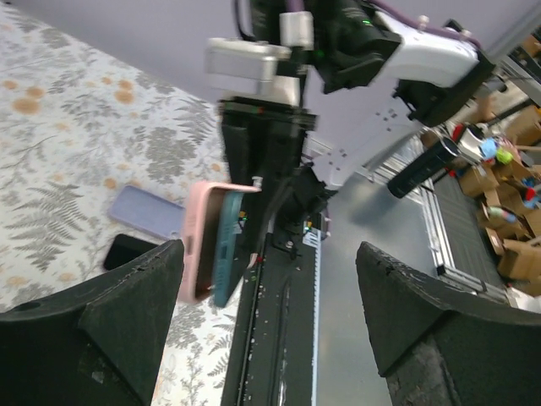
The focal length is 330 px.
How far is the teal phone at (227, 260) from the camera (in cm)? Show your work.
Physical span ≈ 6.6 cm
Edges: (226, 305), (229, 191)
Span in the image = √((229 - 226)² + (305 - 191)²) = 114 px
Distance = focal length · physical span / span in the image = 330 · 6.6 / 114 = 19.1 cm
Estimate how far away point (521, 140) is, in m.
3.263
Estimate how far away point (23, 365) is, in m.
0.057
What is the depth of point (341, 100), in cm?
86.8
